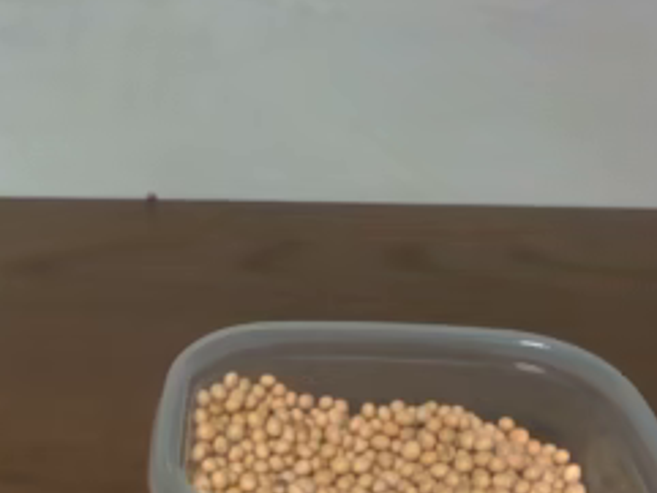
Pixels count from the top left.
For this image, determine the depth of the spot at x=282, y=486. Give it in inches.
Maybe 10.6 inches.
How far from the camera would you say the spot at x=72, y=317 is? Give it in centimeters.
46.7 centimeters from the camera.
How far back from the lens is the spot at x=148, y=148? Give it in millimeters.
It's 588 millimeters away.
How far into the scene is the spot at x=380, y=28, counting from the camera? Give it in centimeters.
The spot at x=380, y=28 sits about 56.8 centimeters away.
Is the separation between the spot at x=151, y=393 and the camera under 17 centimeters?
no
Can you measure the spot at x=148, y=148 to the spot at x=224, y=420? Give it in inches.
Around 13.0 inches.
